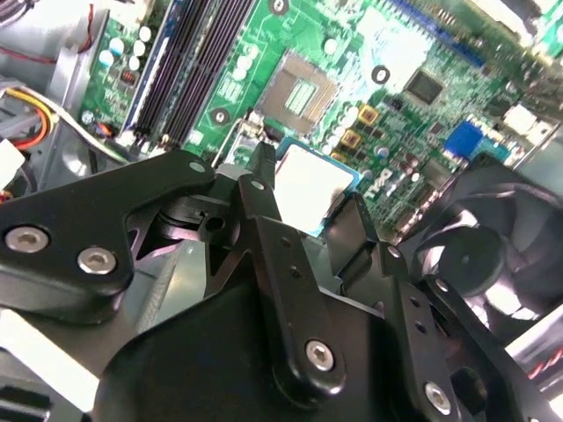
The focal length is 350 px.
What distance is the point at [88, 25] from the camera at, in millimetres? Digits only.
200
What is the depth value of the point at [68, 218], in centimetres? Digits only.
7.0
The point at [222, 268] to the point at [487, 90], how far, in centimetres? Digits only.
21.8
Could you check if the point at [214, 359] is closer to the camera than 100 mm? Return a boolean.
true
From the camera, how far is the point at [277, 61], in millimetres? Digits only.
213
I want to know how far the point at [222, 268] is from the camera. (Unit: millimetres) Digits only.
101
